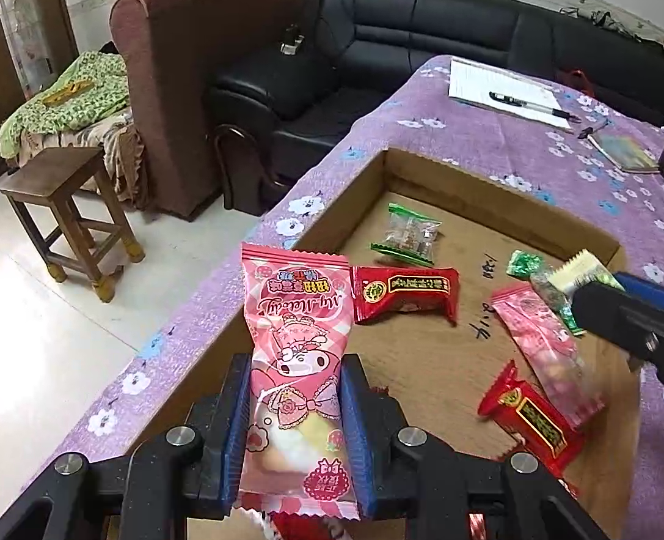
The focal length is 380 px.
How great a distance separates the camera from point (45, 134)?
133.4 centimetres

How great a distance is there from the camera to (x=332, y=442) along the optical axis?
10.3cm

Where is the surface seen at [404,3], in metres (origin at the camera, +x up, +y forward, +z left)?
(1.010, 1.157, -0.307)

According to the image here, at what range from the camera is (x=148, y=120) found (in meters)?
1.085

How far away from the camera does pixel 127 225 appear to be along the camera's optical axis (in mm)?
1177

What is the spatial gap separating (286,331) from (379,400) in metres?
0.042

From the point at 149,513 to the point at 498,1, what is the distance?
164.3cm

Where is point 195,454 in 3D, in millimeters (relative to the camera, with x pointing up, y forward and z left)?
(-41, 71, 29)

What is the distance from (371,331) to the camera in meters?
0.204

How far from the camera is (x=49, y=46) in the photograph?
6.151ft

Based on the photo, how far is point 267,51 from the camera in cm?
126.7

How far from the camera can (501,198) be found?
0.823 ft

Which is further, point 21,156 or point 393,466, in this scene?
point 21,156

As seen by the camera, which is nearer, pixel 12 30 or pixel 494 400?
pixel 494 400

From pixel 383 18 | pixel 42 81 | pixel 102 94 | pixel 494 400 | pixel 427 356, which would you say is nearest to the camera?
pixel 494 400

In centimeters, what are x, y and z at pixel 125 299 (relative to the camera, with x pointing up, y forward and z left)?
(-10.5, 115.8, 71.3)

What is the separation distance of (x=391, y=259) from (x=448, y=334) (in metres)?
0.063

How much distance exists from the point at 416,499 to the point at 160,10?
3.954ft

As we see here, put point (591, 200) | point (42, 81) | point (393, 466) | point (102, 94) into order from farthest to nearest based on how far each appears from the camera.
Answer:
point (42, 81)
point (102, 94)
point (591, 200)
point (393, 466)

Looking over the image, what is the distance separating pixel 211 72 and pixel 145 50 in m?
0.285

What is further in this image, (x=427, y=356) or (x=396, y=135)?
(x=396, y=135)

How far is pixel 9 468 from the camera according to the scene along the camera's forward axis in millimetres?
707

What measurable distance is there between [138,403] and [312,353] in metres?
0.113
